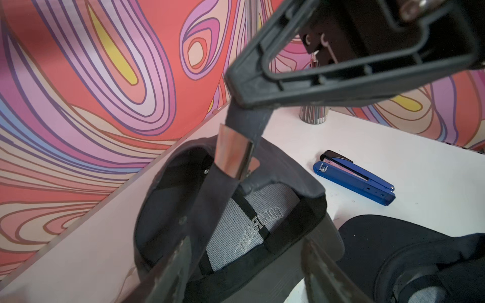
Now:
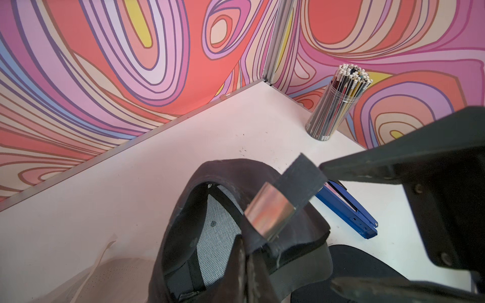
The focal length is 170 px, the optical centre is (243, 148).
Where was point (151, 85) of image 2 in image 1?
[145, 117]
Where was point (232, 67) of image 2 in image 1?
[216, 82]
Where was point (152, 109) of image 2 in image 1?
[151, 139]
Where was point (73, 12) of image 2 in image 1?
[64, 71]
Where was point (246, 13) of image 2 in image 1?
[217, 30]
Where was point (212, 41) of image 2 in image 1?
[192, 63]
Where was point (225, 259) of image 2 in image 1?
[229, 245]
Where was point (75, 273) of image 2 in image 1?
out of view
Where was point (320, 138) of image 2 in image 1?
[315, 122]
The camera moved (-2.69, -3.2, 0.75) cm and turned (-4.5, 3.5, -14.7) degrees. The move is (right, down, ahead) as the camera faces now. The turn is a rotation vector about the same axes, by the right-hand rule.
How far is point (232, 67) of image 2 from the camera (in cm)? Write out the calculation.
In image 1: (216, 82)
Lens distortion: small, but non-square pixels can throw off triangulation
Depth: about 57.1 cm
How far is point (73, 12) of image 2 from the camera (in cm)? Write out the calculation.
In image 1: (64, 71)
Lens distortion: small, but non-square pixels can throw off triangulation
Depth: about 25.8 cm
